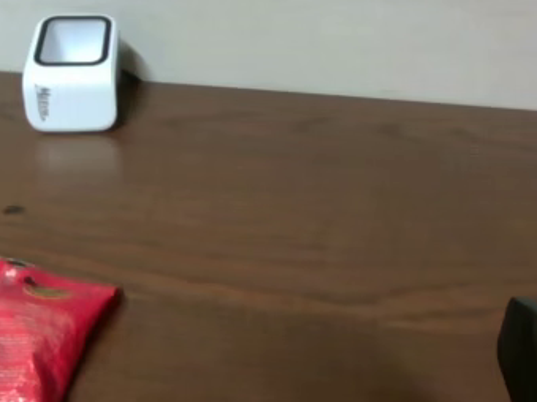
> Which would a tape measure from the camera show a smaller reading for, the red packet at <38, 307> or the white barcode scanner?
the red packet
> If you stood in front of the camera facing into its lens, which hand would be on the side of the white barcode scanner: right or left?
right
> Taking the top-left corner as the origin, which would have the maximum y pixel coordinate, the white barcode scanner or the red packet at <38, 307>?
the red packet
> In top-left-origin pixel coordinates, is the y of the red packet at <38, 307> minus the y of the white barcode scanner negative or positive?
positive
